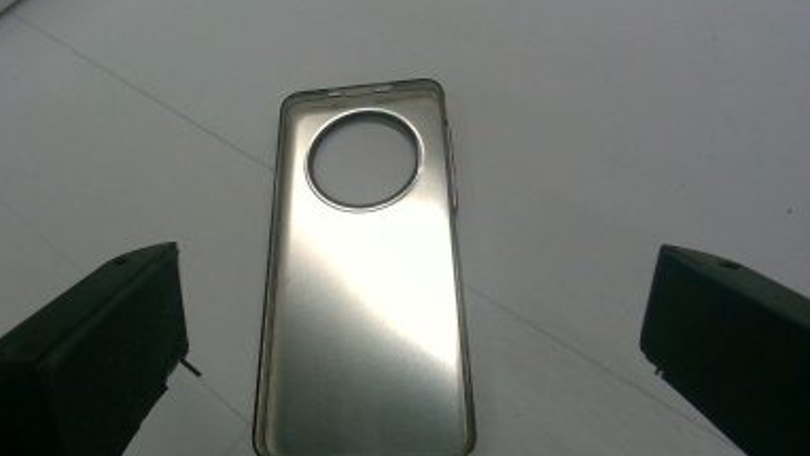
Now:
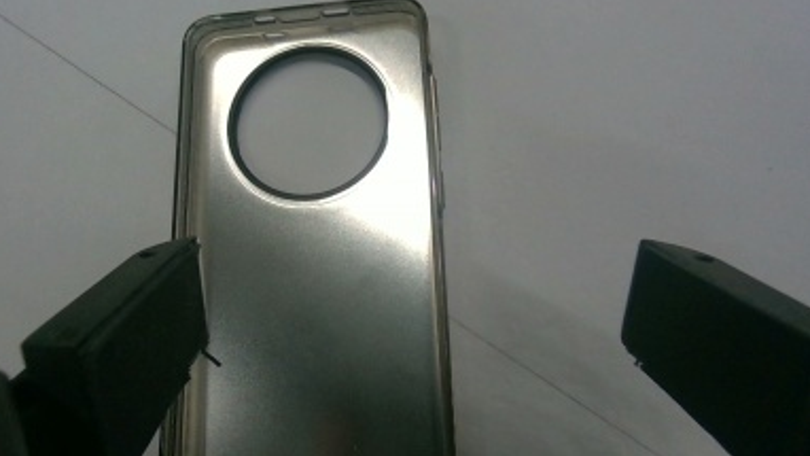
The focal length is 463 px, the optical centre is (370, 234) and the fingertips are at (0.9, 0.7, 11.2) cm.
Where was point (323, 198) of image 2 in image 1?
[371, 207]
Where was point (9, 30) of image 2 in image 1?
[155, 105]
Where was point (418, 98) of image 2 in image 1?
[439, 141]
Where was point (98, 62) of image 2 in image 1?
[219, 124]
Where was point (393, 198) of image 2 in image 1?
[421, 207]
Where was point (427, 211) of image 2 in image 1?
[446, 215]
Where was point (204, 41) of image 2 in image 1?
[293, 108]
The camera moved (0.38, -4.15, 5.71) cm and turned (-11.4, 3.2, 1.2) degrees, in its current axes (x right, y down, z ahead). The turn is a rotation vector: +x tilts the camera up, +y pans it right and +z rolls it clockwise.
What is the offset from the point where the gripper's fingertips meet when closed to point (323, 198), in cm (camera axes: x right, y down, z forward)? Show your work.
Same point in image 1: (371, 207)
Lens distortion: small
Without the rotation = (371, 207) rotated by (11.4, -3.2, -1.2) degrees = (343, 112)
Disparity in y = 112 - 198 = -86 px
Pixels from centre = 112 - 234 = -122 px
Depth = (focal length * move down - pixels from centre * move ahead) / disparity = (463 * (-4.15) - (-122) * 5.71) / (-86) = (-1921.45 - (-696.62)) / (-86) = -1224.83 / (-86) = 14.2 cm
Right of the camera = (x - centre x) * depth / focal length = (323 - 370) * 14.2 / 463 = -1.4 cm
Down from the camera = (y - centre y) * depth / focal length = (198 - 234) * 14.2 / 463 = -1.1 cm
From the fingertips = (right, down, depth) - fingertips = (-1.4, -1.1, 14.2) - (0.9, 0.7, 11.2) = (-2.3, -1.8, 3.0) cm
Would the fingertips close on that exact spot? no
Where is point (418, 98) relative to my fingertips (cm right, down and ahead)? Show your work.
Same point in image 1: (439, 141)
Lens distortion: small
Without the rotation = (439, 141) rotated by (11.4, -3.2, -1.2) degrees = (413, 40)
Disparity in y = 40 - 98 = -58 px
Pixels from centre = 40 - 234 = -194 px
Depth = (focal length * move down - pixels from centre * move ahead) / disparity = (463 * (-4.15) - (-194) * 5.71) / (-58) = (-1921.45 - (-1107.74)) / (-58) = -813.71 / (-58) = 14.0 cm
Right of the camera = (x - centre x) * depth / focal length = (418 - 370) * 14.0 / 463 = 1.5 cm
Down from the camera = (y - centre y) * depth / focal length = (98 - 234) * 14.0 / 463 = -4.1 cm
From the fingertips = (right, down, depth) - fingertips = (1.5, -4.1, 14.0) - (0.9, 0.7, 11.2) = (0.6, -4.8, 2.8) cm
Would the fingertips close on that exact spot? no
